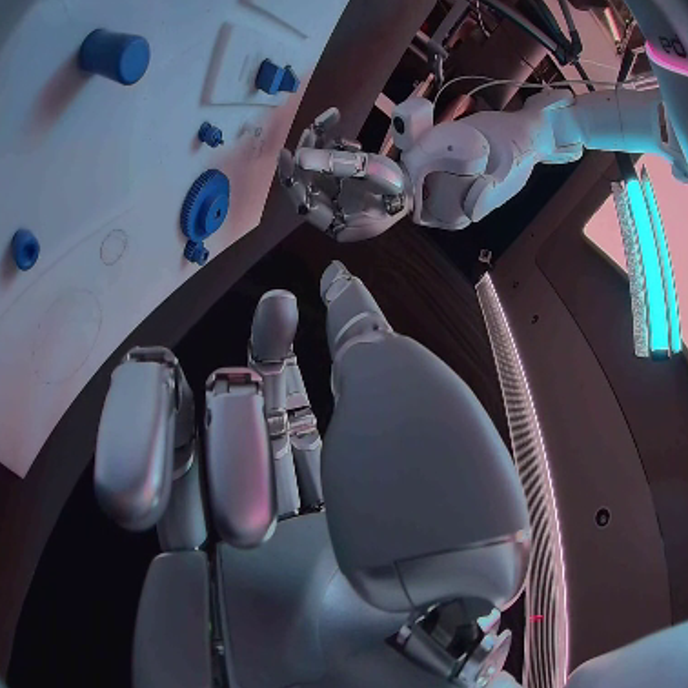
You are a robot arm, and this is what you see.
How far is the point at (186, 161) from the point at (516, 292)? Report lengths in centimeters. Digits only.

267.4

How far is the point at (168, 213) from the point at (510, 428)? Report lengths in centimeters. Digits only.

194.1

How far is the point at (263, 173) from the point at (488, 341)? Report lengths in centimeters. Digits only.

235.4

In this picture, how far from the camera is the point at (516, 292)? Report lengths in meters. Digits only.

2.078

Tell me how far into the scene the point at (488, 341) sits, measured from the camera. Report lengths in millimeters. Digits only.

2109

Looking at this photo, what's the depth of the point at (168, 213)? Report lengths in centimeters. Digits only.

16.6

